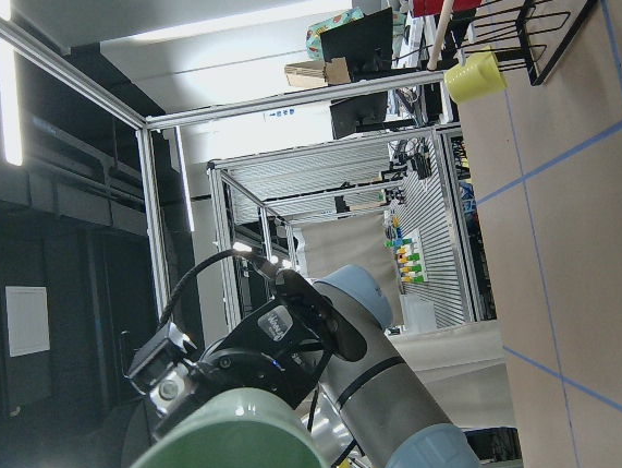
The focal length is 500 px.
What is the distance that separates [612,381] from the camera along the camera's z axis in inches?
30.81

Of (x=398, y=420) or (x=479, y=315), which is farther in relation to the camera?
(x=479, y=315)

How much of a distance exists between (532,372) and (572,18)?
81.0cm

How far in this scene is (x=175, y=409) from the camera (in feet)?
0.905

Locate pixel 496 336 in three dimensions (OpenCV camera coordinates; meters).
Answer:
(0.673, 0.372, 1.819)

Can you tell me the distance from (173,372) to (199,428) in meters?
0.061

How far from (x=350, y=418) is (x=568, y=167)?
578 mm

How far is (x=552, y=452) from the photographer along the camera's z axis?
1.129 m

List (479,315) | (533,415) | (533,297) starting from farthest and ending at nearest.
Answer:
(479,315) → (533,415) → (533,297)

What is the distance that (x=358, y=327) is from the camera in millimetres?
524

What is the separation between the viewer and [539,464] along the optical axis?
1238 millimetres

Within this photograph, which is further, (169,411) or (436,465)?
(436,465)

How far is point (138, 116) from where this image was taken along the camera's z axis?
1.397 m

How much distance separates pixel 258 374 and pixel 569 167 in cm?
66.1

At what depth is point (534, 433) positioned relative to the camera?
1246 mm

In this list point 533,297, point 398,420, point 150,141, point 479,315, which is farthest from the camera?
point 479,315

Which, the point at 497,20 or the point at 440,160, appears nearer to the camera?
the point at 497,20

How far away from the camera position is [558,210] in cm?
87.3

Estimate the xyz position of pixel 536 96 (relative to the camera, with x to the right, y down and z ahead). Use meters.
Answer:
(0.399, -0.243, 0.877)

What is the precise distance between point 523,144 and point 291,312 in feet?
2.512

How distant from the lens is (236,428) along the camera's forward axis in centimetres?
25.3

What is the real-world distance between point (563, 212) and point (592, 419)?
1.222 feet

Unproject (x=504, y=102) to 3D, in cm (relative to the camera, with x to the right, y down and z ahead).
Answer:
(40.8, -27.8, 104.5)
